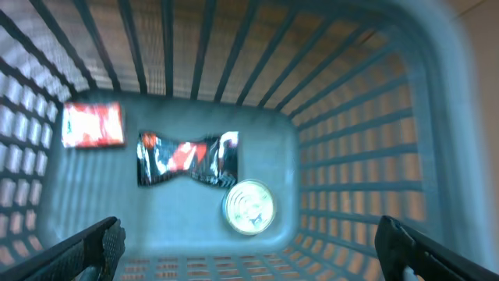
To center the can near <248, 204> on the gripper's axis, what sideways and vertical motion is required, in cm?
Go 0.2 cm to the left and 17.6 cm down.

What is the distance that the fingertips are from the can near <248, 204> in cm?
28.5 cm away.

